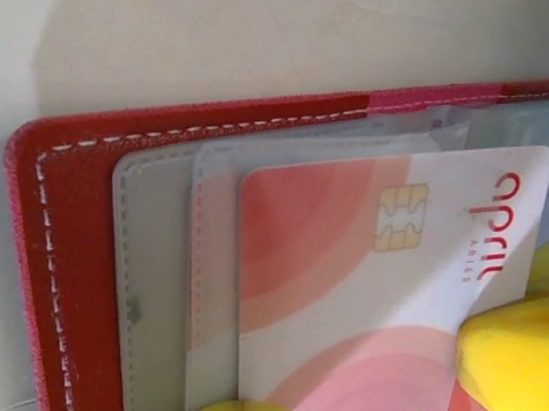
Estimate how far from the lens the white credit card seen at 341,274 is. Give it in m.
0.089
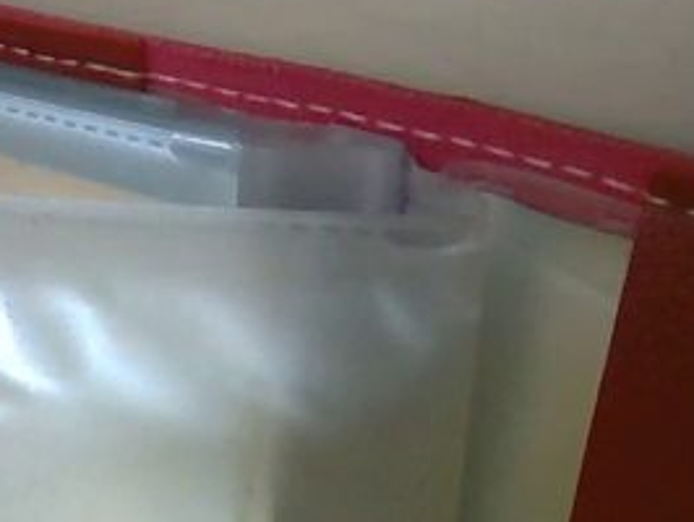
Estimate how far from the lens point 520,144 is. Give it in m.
0.072
